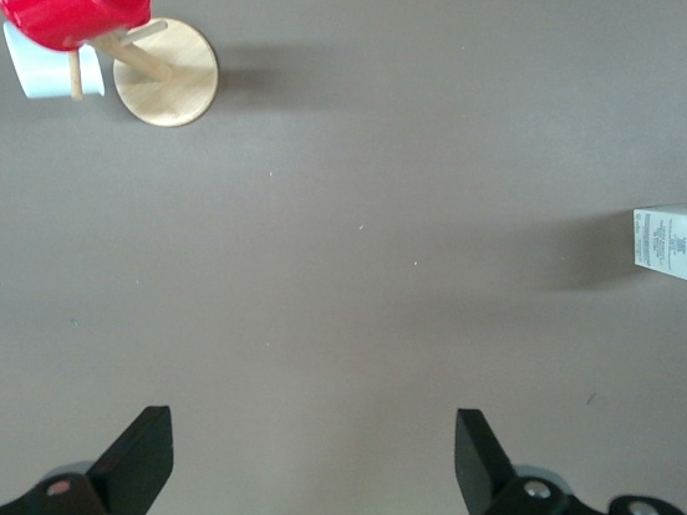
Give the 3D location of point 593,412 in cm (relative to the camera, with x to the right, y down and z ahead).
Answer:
(33.5, 20.8, 64.4)

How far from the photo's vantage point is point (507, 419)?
64.9 cm

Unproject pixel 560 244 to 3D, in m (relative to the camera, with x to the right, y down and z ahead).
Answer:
(0.275, -0.017, 0.607)

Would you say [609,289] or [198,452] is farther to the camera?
[198,452]

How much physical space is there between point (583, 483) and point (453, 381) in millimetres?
238

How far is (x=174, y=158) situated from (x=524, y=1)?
0.461 m

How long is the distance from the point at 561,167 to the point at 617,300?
0.619 ft

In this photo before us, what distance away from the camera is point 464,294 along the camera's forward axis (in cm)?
62.1

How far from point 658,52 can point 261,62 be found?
0.473m

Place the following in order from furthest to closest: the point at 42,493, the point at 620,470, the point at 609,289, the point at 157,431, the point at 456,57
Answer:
the point at 620,470
the point at 609,289
the point at 456,57
the point at 157,431
the point at 42,493

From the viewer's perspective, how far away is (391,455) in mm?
664

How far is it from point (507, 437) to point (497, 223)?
29.3cm

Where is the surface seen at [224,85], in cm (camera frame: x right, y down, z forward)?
(-14.5, -21.0, 58.6)

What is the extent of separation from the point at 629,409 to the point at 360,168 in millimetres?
482

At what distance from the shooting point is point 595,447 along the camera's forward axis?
0.653 m

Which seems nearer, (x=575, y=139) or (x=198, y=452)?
(x=575, y=139)

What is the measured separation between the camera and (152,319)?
639 millimetres

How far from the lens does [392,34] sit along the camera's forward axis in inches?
22.45

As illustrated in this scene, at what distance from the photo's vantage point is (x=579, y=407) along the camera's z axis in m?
0.643

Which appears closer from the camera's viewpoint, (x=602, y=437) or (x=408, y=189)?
(x=408, y=189)

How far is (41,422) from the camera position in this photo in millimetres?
671

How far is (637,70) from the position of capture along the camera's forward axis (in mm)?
569

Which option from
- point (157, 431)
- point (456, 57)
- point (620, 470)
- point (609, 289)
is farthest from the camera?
point (620, 470)
